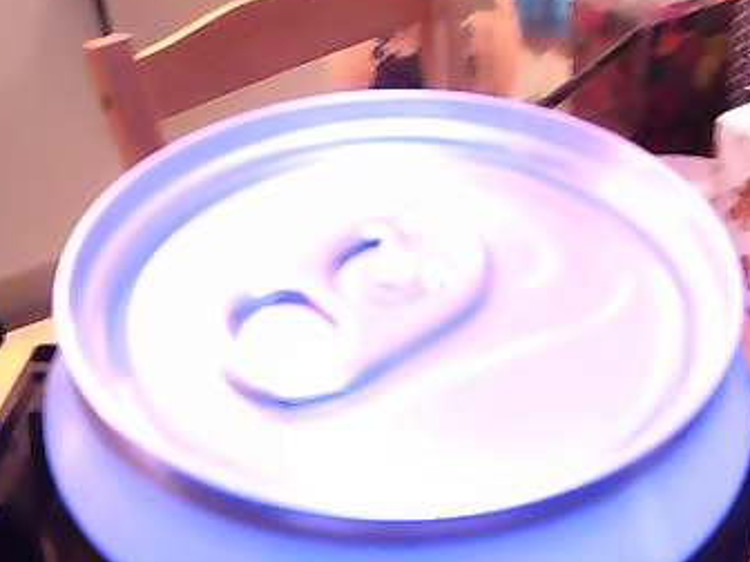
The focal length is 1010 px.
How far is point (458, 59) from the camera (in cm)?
93.0
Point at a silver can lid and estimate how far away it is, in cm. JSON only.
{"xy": [409, 311], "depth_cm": 8.9}
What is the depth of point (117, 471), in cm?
8.0
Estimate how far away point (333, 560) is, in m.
0.074
